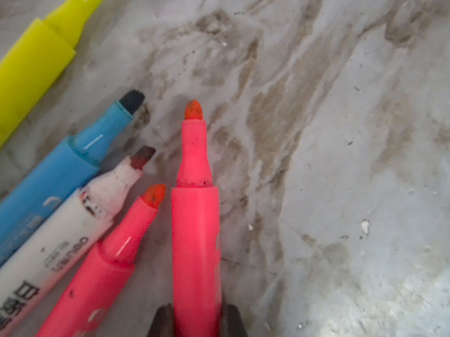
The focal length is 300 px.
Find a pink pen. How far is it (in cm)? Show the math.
Position in the image: (65, 335)
Edge pixels: (66, 289), (105, 313)
Size in the image = sqrt((105 - 66)^2 + (313 - 289)^2) = 46 px
Real size: about 1.4 cm
Depth = focal length * real size / size in the image = 300 * 1.4 / 46 = 9.1 cm
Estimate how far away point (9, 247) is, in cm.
9.1
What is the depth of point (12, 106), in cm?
9.6
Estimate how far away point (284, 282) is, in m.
0.096
